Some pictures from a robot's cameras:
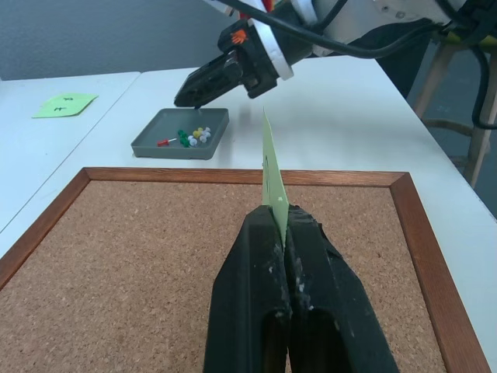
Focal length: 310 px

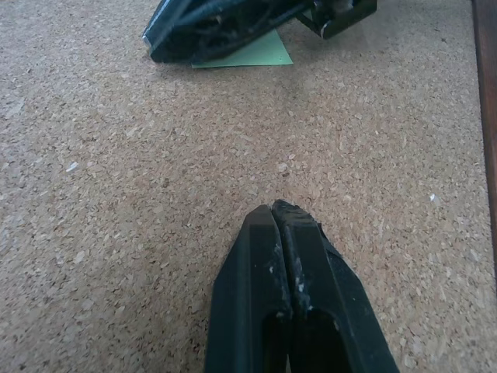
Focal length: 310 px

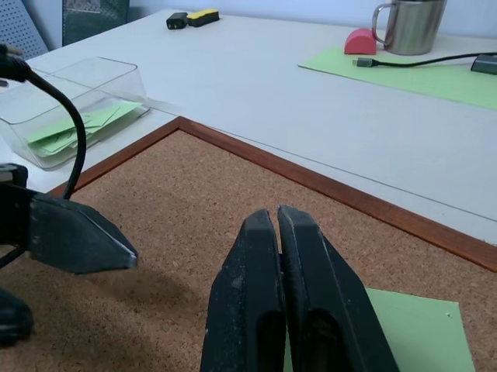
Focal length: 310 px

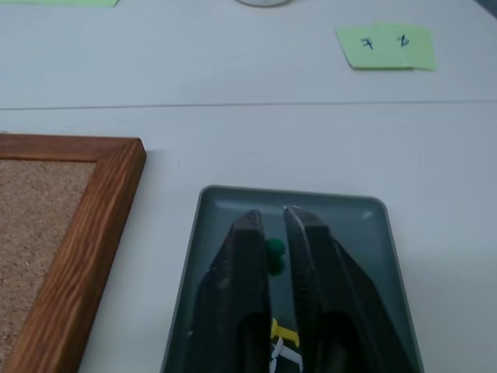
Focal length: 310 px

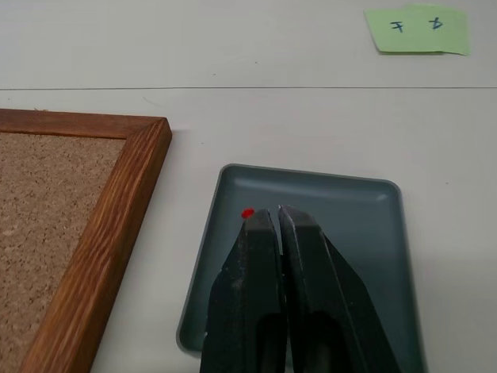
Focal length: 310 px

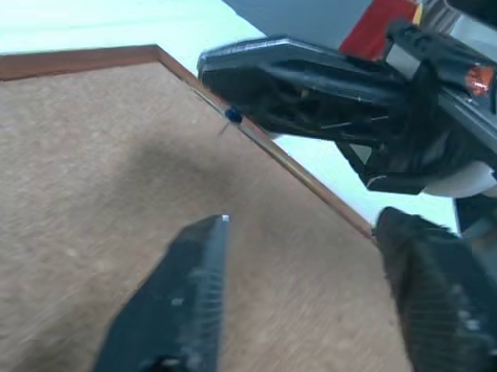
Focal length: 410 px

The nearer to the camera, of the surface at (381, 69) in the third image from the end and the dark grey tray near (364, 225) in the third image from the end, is the dark grey tray near (364, 225) in the third image from the end.
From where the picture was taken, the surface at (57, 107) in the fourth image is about 21 centimeters away.
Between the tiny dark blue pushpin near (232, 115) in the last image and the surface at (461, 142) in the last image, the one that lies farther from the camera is the tiny dark blue pushpin near (232, 115) in the last image.
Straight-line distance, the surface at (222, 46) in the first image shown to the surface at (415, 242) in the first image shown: 22 centimeters.
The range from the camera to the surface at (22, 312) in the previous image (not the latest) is 13 centimeters.
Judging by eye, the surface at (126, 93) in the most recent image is 27 centimeters from the camera.
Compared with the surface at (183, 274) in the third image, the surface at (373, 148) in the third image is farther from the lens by 9 centimeters.
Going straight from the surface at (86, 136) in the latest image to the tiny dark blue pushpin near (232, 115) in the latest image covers 10 centimeters.
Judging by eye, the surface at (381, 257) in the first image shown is 19 centimeters from the camera.
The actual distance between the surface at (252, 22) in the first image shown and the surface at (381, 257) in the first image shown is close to 21 centimeters.
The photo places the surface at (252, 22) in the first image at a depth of 25 centimeters.
